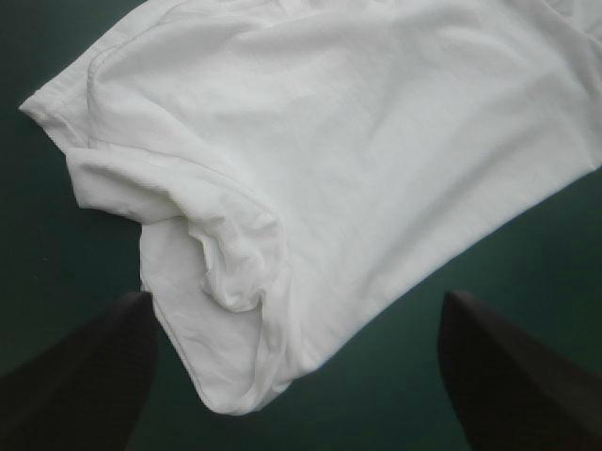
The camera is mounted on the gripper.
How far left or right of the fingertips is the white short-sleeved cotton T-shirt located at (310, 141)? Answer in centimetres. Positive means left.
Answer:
-1.1
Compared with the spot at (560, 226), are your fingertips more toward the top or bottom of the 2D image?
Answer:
bottom
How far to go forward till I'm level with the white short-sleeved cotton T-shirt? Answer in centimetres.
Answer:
24.5
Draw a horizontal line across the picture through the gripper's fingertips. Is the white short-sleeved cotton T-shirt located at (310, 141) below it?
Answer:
no
